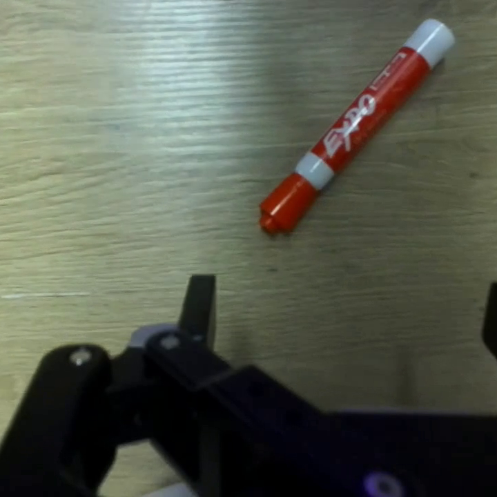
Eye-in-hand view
required jaw opening for the marker: 17 mm
depth at the marker: 225 mm
the marker length: 121 mm
